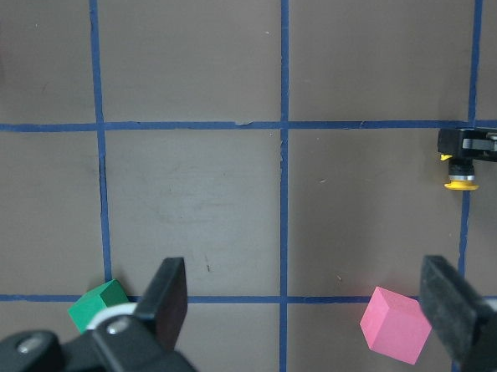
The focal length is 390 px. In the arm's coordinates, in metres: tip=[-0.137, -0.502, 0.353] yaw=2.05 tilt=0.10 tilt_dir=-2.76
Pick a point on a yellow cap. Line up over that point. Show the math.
Yellow cap: pixel (456, 186)
Where the gripper would land: (287, 171)
Gap right in the picture ≈ 0.207 m
Gap up in the picture ≈ -0.018 m
Picture right, in the arm's axes = (cos(yaw), sin(yaw)) = (cos(2.05), sin(2.05)) = (-0.461, 0.887)
Picture up, in the arm's axes = (-sin(yaw), cos(yaw)) = (-0.887, -0.461)
Move = gap right × picture right + gap up × picture up = 0.207 × (-0.461, 0.887) + (-0.018) × (-0.887, -0.461) = (-0.079, 0.192) m
Goal = tip + move = (-0.137, -0.502) + (-0.079, 0.192) = (-0.216, -0.310) m
Distance to move = √((-0.079)² + 0.192²) = 0.208 m
Already lined up (within 0.02 m)? 0.208 ≥ 0.02, so no
